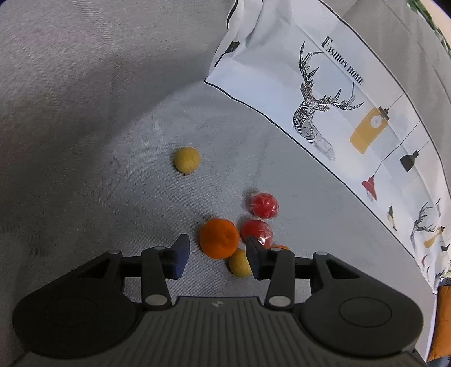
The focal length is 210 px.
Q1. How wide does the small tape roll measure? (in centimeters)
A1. small tape roll not visible

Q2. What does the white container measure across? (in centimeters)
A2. white container not visible

Q3. Find a small yellow fruit and give the pixel.
A3. (239, 264)

Q4. camera to the orange at pixel (219, 238) distance pls
(in centimeters)
A4. approximately 18.7 centimetres

